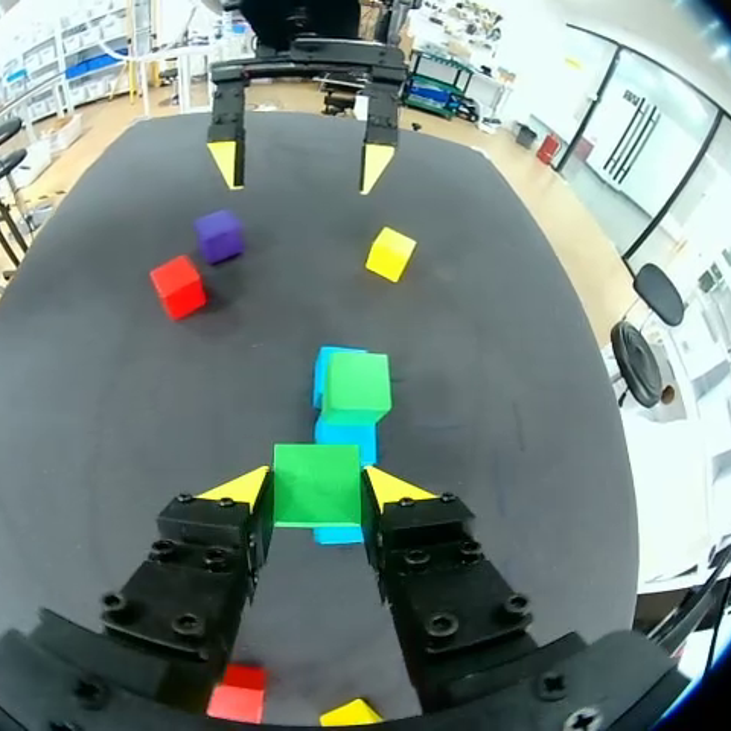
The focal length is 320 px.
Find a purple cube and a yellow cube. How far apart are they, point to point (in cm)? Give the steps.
Purple cube: pixel (218, 229), depth ≈ 23.1 cm
Yellow cube: pixel (390, 252), depth ≈ 25.1 cm
Difference in the image plane ≈ 13.9 cm
Depth difference = 25.1 - 23.1 = 2.0 cm
Straight-line distance = √(difference in the image plane² + depth difference²) = √(13.9² + 2.0²) = 14.0 cm
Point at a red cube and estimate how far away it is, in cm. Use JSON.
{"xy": [177, 282], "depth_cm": 20.2}
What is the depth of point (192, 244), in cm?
26.0
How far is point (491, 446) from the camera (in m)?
0.211
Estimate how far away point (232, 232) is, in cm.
23.6
